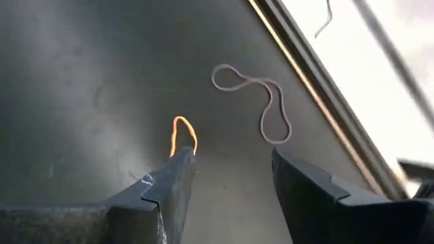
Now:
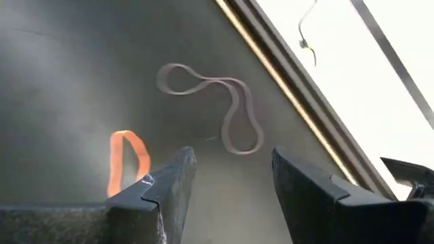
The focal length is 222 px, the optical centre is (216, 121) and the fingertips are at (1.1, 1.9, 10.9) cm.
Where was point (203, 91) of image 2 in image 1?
[246, 88]
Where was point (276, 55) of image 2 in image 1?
[302, 56]
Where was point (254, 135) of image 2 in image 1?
[286, 127]
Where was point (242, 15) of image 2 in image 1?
[272, 16]
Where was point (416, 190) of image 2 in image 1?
[422, 189]
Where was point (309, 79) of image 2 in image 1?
[330, 79]
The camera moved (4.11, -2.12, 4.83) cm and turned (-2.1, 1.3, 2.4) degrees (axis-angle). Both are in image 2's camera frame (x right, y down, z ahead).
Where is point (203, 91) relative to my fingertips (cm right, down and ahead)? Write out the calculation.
In image 1: (246, 88)
Lens distortion: small
Corrected for the turn = (246, 88) rotated by (2.1, -1.3, -2.4) degrees = (239, 79)
Parallax in x = 239 - 203 = 36 px
Pixels from centre = 239 - 216 = 23 px
Depth = (focal length * move right - pixels from centre * move ahead) / parallax = (222 * 4.11 - 23 * 4.83) / 36 = (912.42 - 111.09) / 36 = 801.33 / 36 = 22.3 cm
Right of the camera = (x - centre x) * depth / focal length = (203 - 216) * 22.3 / 222 = -1.3 cm
Down from the camera = (y - centre y) * depth / focal length = (91 - 121) * 22.3 / 222 = -3.0 cm
From the fingertips = (right, down, depth) - fingertips = (-1.3, -3.0, 22.3) - (1.1, 1.9, 10.9) = (-2.4, -4.9, 11.4) cm
Between the fingers? no
